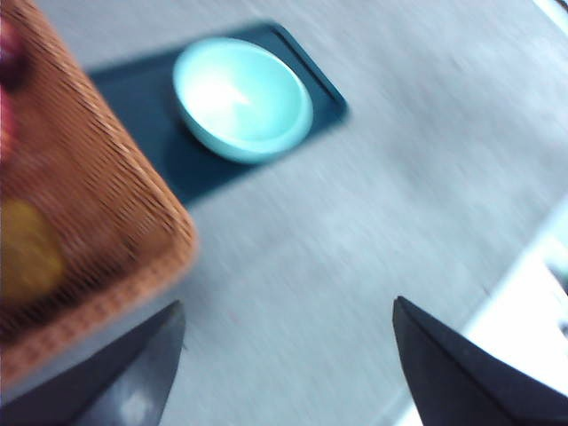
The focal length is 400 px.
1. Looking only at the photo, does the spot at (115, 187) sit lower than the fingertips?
no
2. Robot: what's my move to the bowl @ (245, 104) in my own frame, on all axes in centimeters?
4.8 centimeters left; 3.1 centimeters up; 32.7 centimeters forward
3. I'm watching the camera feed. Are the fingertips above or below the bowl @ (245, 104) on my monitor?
below
